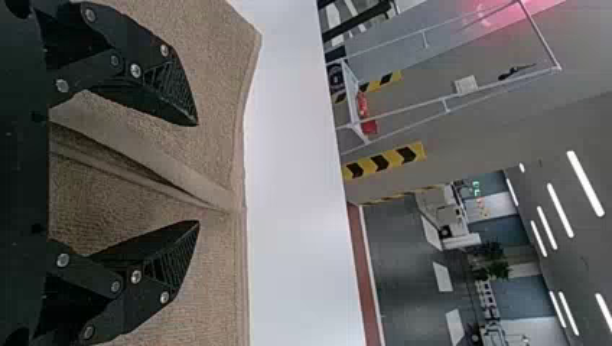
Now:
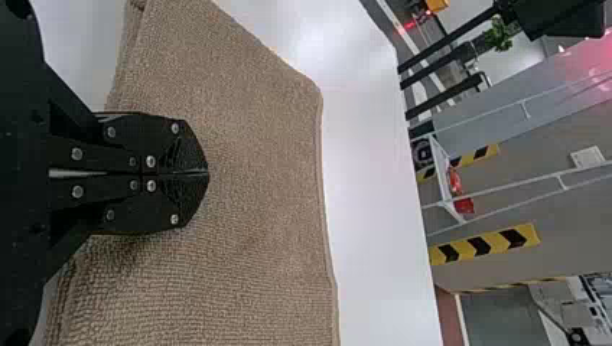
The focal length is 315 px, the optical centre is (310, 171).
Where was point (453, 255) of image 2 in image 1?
[359, 172]
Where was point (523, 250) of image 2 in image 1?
[413, 164]
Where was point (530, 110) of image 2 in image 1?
[428, 39]
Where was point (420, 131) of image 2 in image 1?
[333, 56]
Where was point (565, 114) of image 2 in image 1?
[454, 45]
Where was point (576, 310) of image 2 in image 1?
[446, 212]
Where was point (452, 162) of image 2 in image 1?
[361, 87]
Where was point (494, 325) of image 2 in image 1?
[388, 228]
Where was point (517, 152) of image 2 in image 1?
[415, 78]
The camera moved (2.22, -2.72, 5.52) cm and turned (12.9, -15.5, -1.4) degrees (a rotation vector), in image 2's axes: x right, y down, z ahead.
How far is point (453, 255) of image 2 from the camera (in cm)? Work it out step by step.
Match in image 1: (359, 172)
Lens distortion: small
With the camera's turn undone = (359, 172) rotated by (-12.9, 15.5, 1.4) degrees = (455, 250)
Disparity in y = 250 - 255 = -5 px, too small to triangulate
Depth by eye ≈ 198.4 cm
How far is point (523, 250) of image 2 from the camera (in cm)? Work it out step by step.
Match in image 1: (413, 164)
Lens distortion: small
With the camera's turn undone = (413, 164) rotated by (-12.9, 15.5, 1.4) degrees = (523, 245)
Disparity in y = 245 - 250 = -5 px, too small to triangulate
Depth by eye ≈ 185.5 cm
